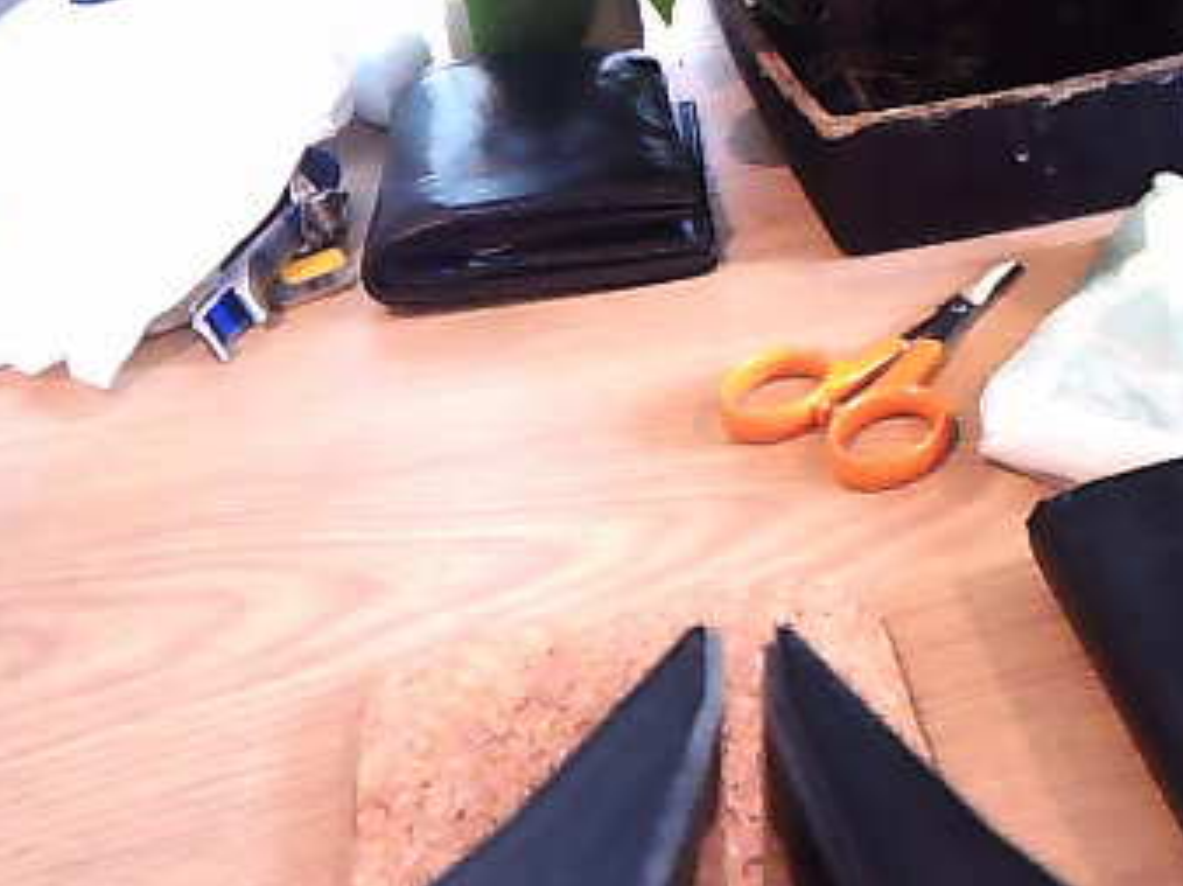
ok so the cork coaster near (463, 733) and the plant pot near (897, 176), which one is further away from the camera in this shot Looks like the plant pot.
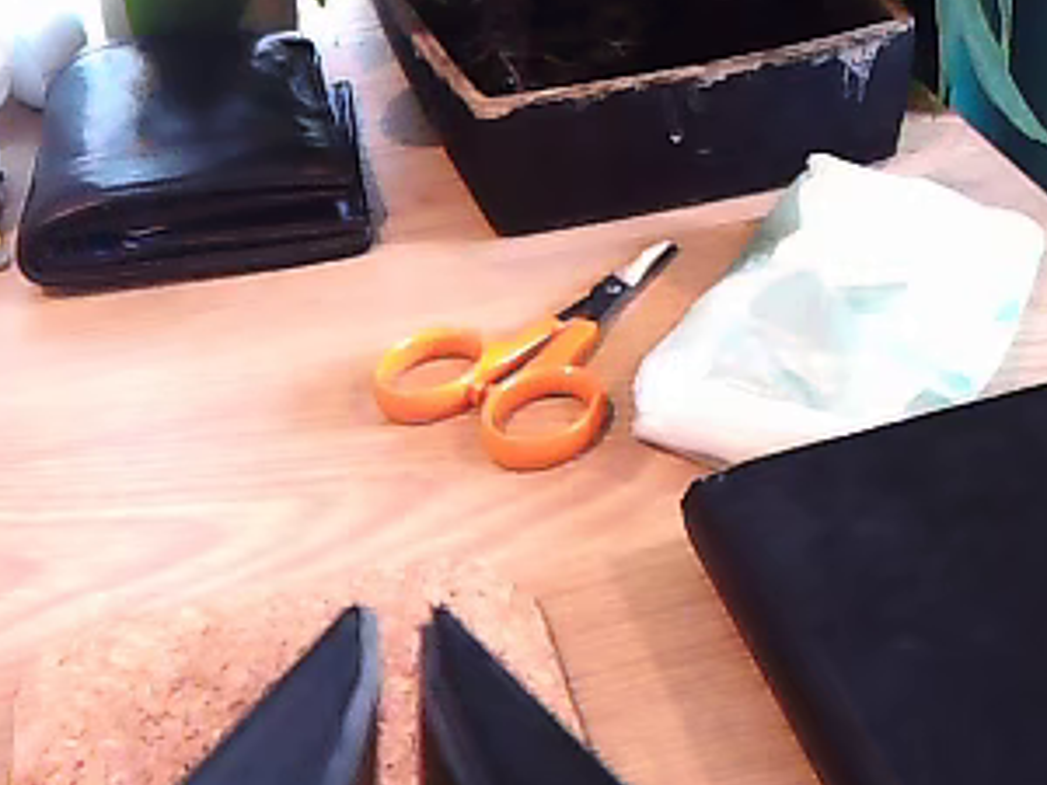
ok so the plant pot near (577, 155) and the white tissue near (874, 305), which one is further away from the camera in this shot Looks like the plant pot.
